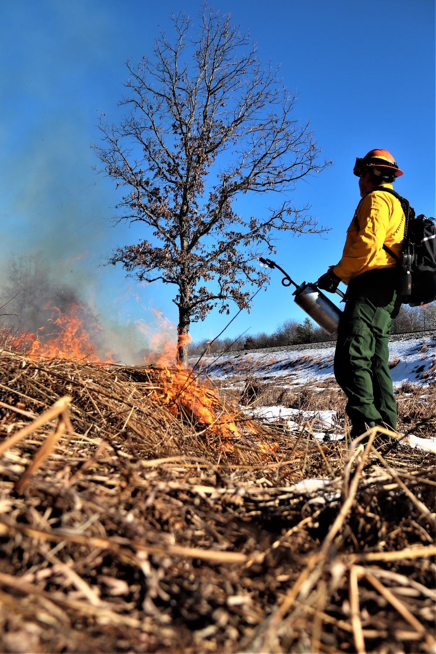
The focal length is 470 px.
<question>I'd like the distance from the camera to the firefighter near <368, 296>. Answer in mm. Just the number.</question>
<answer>2789</answer>
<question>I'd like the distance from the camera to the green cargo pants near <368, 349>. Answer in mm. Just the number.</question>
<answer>2748</answer>
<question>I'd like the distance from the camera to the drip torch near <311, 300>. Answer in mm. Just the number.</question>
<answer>3332</answer>
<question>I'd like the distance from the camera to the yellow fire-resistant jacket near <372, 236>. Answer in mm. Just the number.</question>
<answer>2701</answer>
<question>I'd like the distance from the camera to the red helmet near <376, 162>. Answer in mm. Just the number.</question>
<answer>2978</answer>
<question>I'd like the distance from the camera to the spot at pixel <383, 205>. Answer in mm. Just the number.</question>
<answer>2751</answer>
